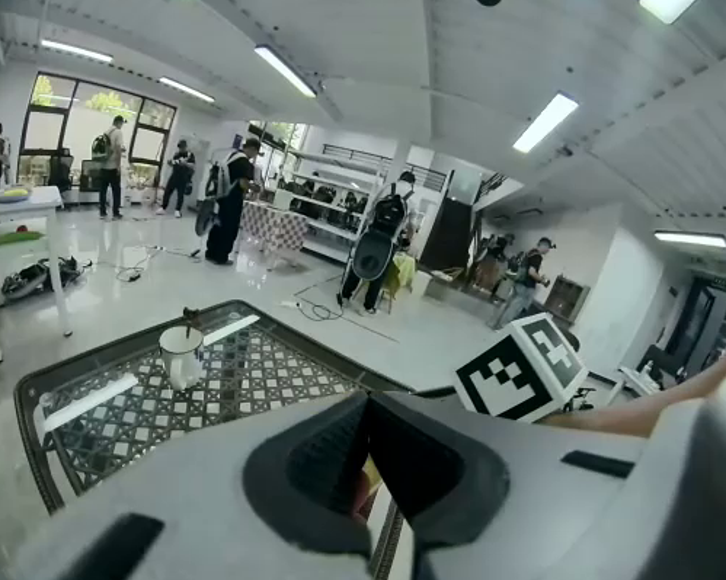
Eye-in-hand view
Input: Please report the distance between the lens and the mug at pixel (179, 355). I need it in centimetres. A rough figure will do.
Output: about 28 centimetres
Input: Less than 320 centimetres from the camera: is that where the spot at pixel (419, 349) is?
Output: yes
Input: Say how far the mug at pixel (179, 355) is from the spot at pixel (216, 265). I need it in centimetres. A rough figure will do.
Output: about 253 centimetres
